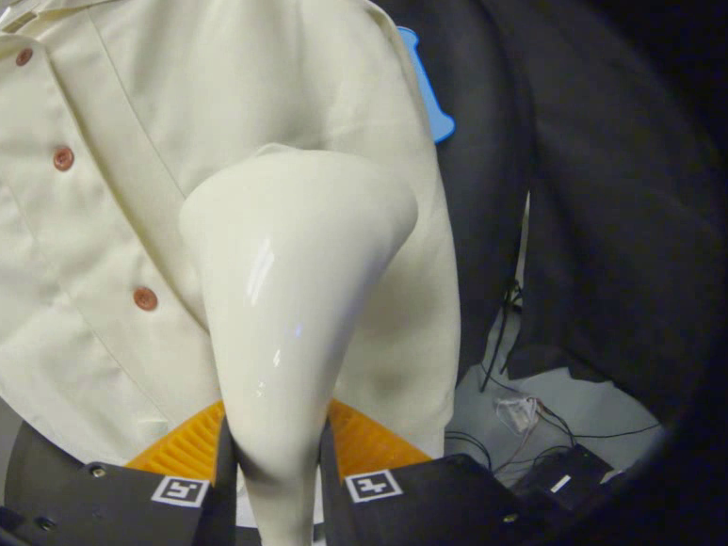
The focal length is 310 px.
Q: which of point (364, 466) and point (365, 368) does the camera see from farther away
A: I think point (365, 368).
Q: Along the viewing direction, how far away is point (484, 160)?
A: Maybe 0.543 meters.
Q: As seen in the photo, which lies farther from the camera: point (495, 306) or point (458, 212)?
A: Point (495, 306) is more distant.
Q: Could you estimate how far point (529, 340) is from the camera?
A: Somewhere near 1.023 meters.
Q: what depth is point (189, 464) at
A: Somewhere near 0.069 meters.
